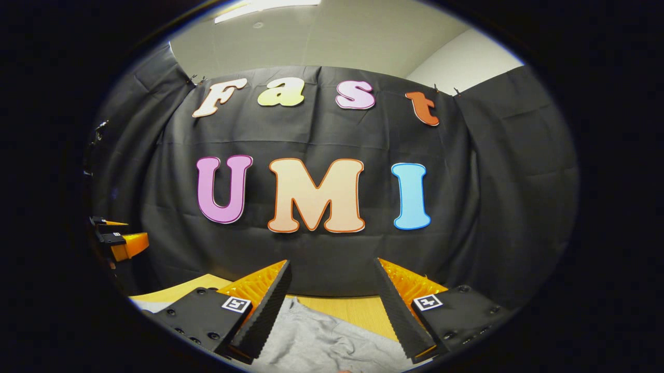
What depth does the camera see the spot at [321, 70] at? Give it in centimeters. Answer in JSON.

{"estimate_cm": 74.1}

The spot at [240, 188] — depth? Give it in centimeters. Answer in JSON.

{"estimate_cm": 56.1}

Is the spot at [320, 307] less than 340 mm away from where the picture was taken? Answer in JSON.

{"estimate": false}

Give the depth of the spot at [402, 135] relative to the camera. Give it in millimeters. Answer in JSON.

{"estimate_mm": 686}

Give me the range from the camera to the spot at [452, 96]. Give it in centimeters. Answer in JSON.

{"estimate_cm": 83.1}

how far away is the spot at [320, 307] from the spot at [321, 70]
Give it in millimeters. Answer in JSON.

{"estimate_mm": 1332}

